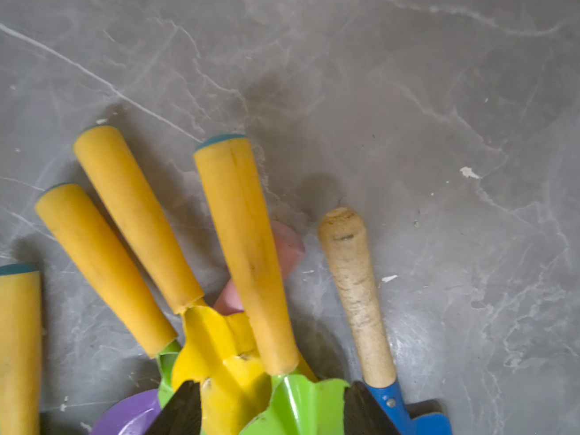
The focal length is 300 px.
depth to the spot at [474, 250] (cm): 17.3
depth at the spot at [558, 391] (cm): 17.8
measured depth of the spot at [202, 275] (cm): 17.8
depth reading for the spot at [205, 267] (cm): 17.8
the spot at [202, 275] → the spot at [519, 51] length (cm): 20.5
